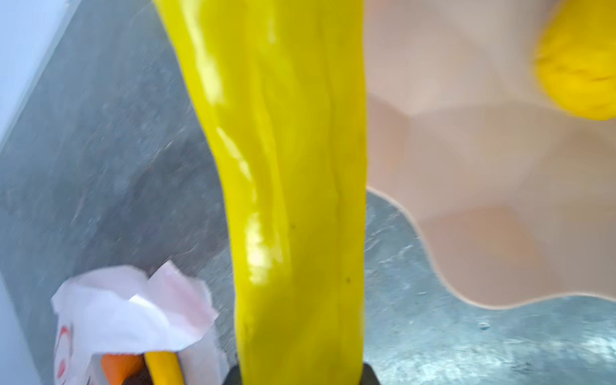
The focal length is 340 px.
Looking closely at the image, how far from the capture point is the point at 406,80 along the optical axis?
7.96 inches

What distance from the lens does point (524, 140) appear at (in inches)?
7.58

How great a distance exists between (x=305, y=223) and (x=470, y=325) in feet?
0.713

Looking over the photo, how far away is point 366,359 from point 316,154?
262mm

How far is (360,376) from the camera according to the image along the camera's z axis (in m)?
0.086

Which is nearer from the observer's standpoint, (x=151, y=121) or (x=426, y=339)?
(x=426, y=339)

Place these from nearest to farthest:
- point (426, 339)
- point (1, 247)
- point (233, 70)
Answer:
point (233, 70)
point (426, 339)
point (1, 247)

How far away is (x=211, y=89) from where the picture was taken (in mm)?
63

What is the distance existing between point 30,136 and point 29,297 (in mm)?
336

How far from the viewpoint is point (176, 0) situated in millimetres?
58

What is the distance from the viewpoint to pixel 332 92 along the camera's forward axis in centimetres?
6.5

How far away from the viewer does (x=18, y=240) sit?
647 mm

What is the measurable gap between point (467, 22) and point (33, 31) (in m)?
0.527

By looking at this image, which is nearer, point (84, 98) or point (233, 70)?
point (233, 70)

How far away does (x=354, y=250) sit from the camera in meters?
0.075

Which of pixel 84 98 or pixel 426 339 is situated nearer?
pixel 426 339

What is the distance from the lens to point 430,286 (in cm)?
24.7

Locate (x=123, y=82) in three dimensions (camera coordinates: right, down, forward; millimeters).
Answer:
(-212, -119, 384)

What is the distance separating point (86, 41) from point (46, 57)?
11.1 centimetres

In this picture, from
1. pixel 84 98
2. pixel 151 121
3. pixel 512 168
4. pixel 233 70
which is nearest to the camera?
pixel 233 70

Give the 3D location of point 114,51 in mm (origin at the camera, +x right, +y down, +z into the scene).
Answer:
(-222, -151, 381)

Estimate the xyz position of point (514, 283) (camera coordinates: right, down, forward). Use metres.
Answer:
(0.098, 0.041, 0.166)

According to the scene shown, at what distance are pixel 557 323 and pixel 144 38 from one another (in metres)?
0.418
